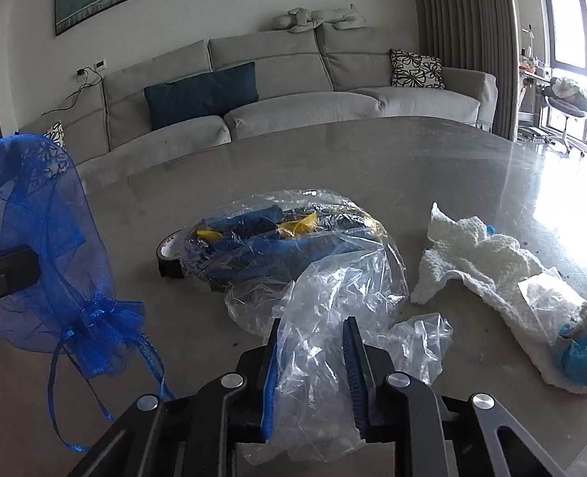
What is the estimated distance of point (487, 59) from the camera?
4.300 feet

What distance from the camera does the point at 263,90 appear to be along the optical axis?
1.50 meters

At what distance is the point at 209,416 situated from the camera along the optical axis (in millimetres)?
59

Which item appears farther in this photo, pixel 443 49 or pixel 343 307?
pixel 443 49

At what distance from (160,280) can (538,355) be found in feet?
0.91

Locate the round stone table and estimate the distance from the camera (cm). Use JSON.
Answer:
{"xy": [408, 166], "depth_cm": 35.0}

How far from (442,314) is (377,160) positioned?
277 millimetres

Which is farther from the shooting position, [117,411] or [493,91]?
[493,91]

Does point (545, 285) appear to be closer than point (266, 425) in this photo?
No

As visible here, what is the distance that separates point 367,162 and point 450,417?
0.36 m

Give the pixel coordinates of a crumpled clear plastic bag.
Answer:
(317,372)

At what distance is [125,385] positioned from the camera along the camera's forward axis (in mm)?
136

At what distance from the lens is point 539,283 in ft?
0.39

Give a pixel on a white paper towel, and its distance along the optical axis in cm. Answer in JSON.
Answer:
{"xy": [476, 257], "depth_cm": 16.2}

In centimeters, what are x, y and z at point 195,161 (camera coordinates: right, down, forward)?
(-19.5, -15.3, 52.0)

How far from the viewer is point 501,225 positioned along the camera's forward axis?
214 millimetres

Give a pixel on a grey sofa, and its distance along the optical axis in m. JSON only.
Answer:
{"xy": [294, 97], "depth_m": 1.327}

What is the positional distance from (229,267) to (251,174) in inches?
10.47

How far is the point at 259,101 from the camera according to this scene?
146.5cm

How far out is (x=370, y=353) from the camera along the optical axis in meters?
0.09

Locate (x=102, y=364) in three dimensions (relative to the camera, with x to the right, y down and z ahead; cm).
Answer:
(-8.1, 5.0, 8.8)
